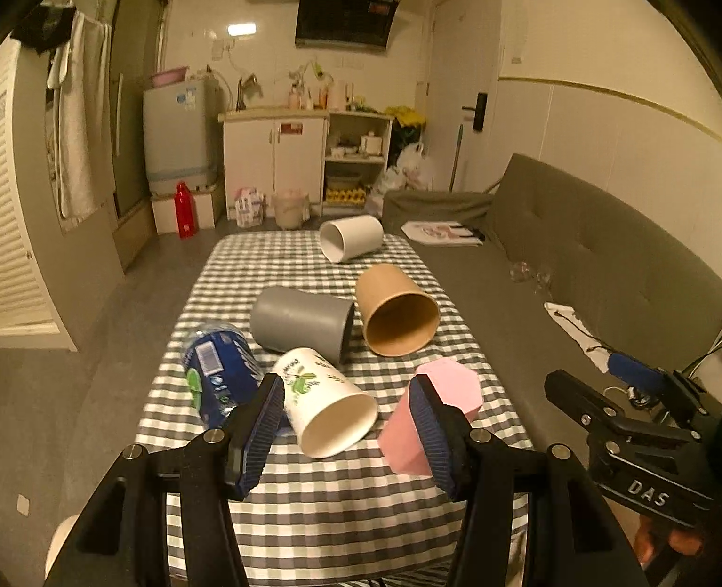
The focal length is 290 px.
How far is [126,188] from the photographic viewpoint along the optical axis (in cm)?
126.1

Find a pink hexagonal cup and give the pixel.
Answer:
(444, 399)

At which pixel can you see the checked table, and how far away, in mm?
[338, 517], 172 mm

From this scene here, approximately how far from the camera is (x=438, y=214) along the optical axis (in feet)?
4.233

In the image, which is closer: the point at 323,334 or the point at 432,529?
the point at 432,529

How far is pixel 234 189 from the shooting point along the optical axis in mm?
1827

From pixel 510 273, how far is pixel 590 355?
448mm

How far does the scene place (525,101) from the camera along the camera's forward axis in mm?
1030

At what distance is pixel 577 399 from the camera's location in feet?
0.348

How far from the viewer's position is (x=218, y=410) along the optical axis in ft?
0.585

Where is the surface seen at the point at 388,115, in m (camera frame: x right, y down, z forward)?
(0.224, -1.352, 1.893)

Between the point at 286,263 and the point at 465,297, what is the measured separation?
0.579 m

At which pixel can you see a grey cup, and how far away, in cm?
(300, 321), 27.6 cm

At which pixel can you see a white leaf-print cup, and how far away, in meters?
(326, 411), 0.191 meters

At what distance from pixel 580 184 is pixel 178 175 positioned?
7.247 feet

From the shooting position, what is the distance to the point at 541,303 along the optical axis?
85.7cm

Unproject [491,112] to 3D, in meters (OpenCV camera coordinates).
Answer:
(0.752, -1.036, 1.295)

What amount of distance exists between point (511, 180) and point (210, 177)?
183.8cm

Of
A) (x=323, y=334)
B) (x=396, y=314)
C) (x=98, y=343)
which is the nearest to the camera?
(x=323, y=334)

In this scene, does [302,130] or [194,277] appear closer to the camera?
[194,277]

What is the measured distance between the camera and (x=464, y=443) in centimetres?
7.4

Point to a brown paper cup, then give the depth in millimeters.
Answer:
(397, 317), 379 millimeters

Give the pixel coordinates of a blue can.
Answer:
[218,368]
